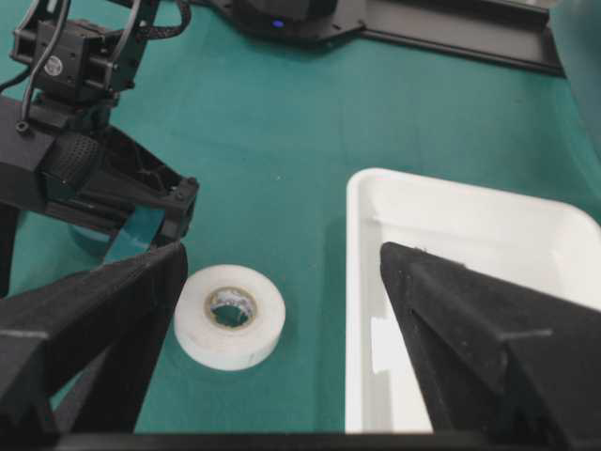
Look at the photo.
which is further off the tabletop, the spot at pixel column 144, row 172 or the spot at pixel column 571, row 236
The spot at pixel column 144, row 172 is higher.
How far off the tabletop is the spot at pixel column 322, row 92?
Its height is 0.0cm.
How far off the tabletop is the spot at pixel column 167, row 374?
Its height is 0.0cm.
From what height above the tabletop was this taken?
The camera is at 35.6cm.
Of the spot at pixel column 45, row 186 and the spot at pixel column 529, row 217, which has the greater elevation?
The spot at pixel column 45, row 186 is higher.
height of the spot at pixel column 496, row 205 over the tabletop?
Its height is 3.0cm.
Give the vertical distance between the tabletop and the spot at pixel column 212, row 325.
It's 1.8cm up.
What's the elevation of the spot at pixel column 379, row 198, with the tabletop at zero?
It's 1.8cm up.
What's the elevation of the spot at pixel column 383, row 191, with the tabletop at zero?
Its height is 2.5cm.
